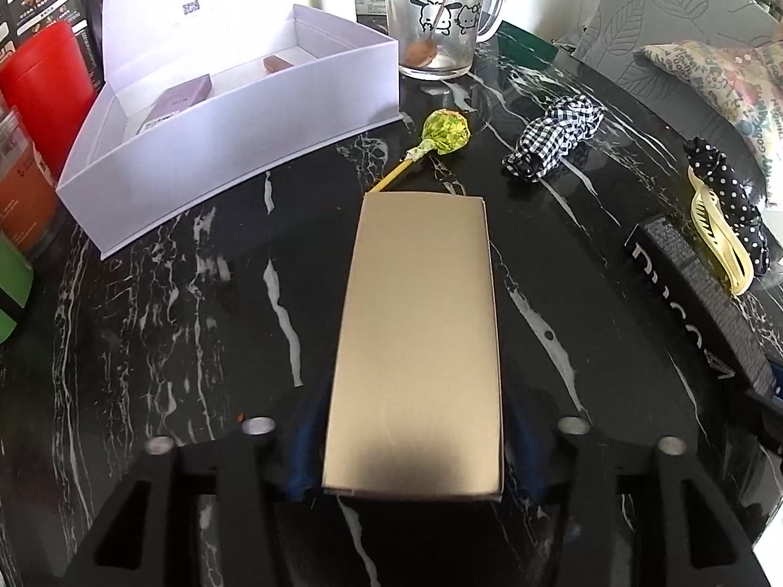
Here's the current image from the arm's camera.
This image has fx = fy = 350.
### Does the tan box seen at (415, 420) have a width below 0.7 inches?
no

### The tan box seen at (415, 420) is the goal; which way does the white box seen at (123, 183) move relative to the camera: farther or closer?
closer

### With respect to the tan box seen at (415, 420), is the white box seen at (123, 183) on the right or the left as seen in the photo?
left

### The white box seen at (123, 183) is the target. Which way does the lollipop seen at (447, 131) have to move in the image to reach it, right or left?
left

### To be at the tan box seen at (415, 420), must the lollipop seen at (447, 131) go farther from the camera or closer to it?
closer

### The lollipop seen at (447, 131) is the goal: which vertical direction on screen gets the tan box seen at (415, 420) there?
up

